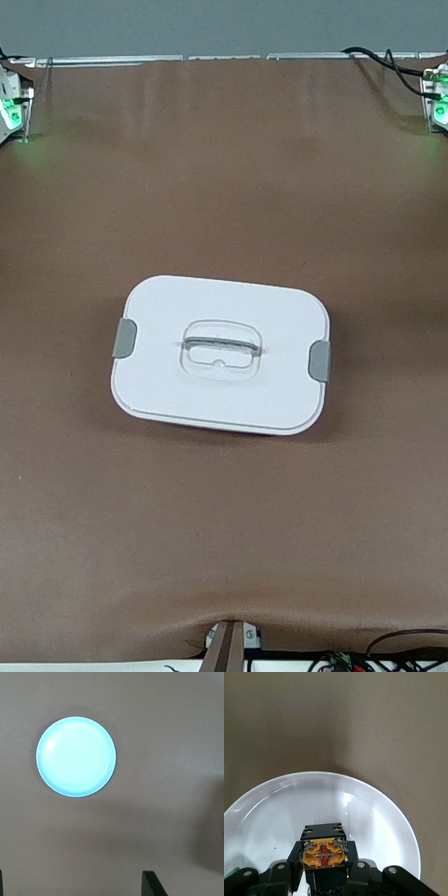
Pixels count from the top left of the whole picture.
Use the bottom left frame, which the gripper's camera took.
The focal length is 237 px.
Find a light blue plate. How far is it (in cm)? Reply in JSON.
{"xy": [76, 755], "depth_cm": 56.1}
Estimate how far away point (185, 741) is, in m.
0.593
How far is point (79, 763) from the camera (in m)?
0.565
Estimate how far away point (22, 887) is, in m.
0.598
